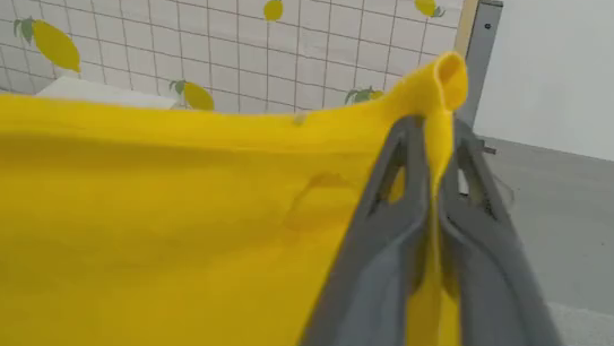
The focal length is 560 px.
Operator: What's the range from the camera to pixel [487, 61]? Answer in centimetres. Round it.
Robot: 99
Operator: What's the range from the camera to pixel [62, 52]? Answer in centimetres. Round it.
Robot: 104
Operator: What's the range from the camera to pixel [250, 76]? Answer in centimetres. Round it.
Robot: 96
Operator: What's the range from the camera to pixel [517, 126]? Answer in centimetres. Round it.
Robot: 107
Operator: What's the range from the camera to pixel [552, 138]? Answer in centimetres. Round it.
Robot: 106
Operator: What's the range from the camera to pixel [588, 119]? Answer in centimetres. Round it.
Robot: 101
